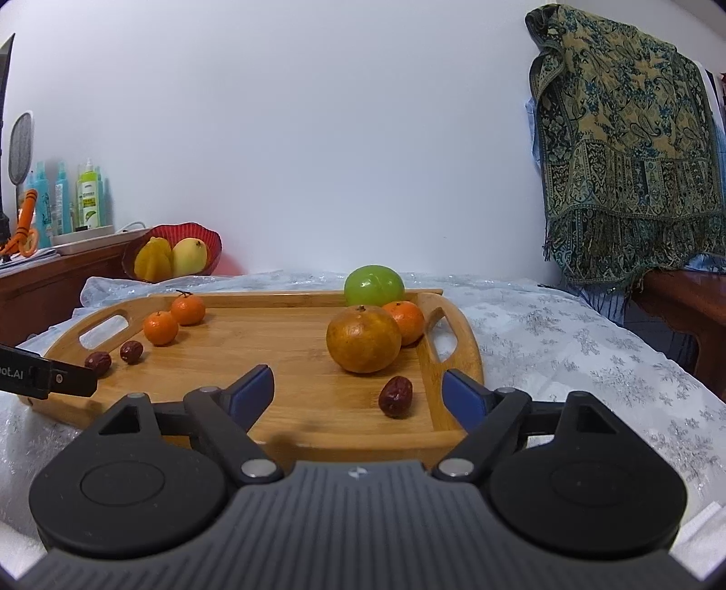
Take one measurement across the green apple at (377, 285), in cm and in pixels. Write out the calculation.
Actual size ≈ 5.7 cm
Edge pixels: (344, 285), (404, 285)
Apparent size = 404 - 344 = 60 px
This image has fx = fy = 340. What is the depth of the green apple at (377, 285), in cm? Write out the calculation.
Distance = focal length * actual size / apparent size = 340 * 5.7 / 60 = 32.3 cm
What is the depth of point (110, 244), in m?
0.57
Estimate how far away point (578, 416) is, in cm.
7.4
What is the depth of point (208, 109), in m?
0.68
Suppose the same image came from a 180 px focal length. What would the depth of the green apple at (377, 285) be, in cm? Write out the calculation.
Distance = focal length * actual size / apparent size = 180 * 5.7 / 60 = 17.1 cm
